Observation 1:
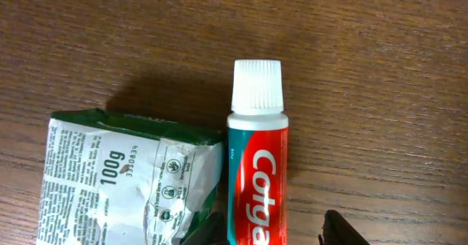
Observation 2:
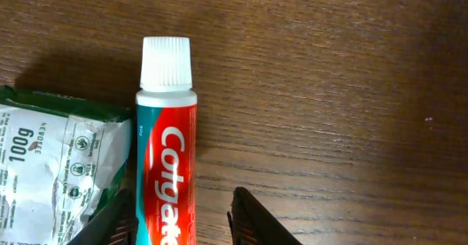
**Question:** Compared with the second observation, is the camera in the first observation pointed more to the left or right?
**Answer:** left

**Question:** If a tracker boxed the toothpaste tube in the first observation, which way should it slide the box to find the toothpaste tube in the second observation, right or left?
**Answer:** left

